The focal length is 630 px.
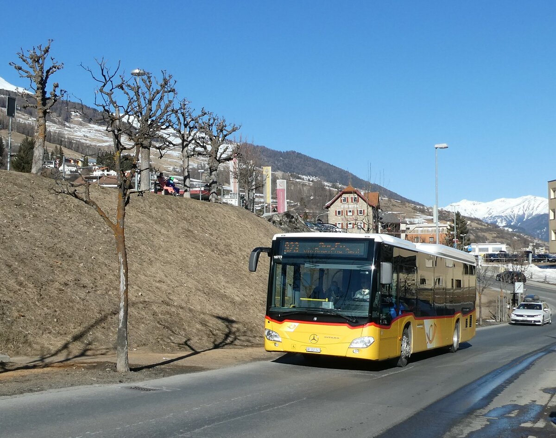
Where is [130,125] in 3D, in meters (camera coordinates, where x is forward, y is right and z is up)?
(13.38, -3.10, 1.97)

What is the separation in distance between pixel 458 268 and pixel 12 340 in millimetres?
13529

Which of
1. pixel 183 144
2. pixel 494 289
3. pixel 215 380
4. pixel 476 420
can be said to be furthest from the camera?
pixel 494 289

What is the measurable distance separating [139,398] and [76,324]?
780 cm

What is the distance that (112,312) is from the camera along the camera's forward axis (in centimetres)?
1838

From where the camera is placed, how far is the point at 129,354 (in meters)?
15.9

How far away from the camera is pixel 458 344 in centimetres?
2109

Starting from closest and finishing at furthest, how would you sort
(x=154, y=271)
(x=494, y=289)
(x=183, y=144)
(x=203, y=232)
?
(x=154, y=271) → (x=203, y=232) → (x=183, y=144) → (x=494, y=289)

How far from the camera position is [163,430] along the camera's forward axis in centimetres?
759

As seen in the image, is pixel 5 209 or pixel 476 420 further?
pixel 5 209

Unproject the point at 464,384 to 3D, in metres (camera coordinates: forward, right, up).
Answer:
(12.74, 3.74, -3.33)

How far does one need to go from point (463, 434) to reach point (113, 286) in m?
14.4

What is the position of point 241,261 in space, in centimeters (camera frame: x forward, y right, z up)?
(3116, -181, -208)

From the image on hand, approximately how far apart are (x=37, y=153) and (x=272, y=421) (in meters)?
23.1

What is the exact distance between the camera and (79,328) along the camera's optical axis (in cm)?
1680

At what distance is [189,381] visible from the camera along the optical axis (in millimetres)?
11961

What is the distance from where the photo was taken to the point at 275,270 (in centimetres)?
1425

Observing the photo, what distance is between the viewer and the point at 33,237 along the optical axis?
20.9 metres

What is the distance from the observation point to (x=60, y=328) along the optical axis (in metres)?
16.4

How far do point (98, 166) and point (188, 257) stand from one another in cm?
603

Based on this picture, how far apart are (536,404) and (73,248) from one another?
628 inches

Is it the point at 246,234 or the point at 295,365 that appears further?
the point at 246,234

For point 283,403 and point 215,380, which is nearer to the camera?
point 283,403
